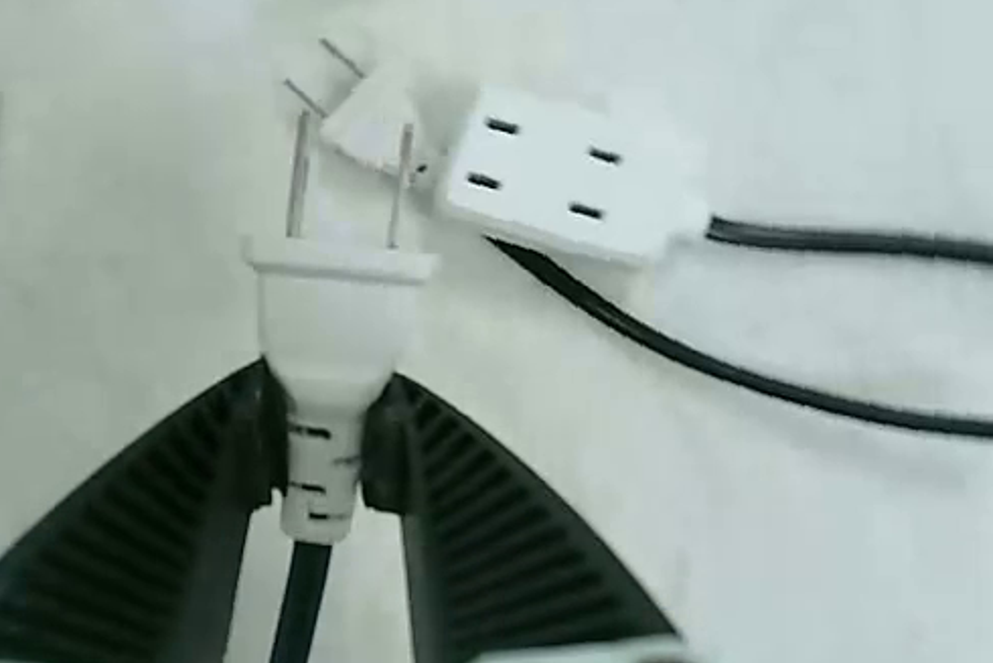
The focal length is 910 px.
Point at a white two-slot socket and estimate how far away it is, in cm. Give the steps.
Pixel: (546, 175)
Edge pixels: (457, 145), (706, 222)
Size in the image = √((706 - 457)² + (222 - 145)²) = 261 px
Actual size ≈ 5.4 cm
Distance = focal length × actual size / size in the image = 910 × 5.4 / 261 = 18.8 cm
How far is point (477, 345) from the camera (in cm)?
21.6
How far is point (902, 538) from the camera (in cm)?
19.1
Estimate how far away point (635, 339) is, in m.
0.20
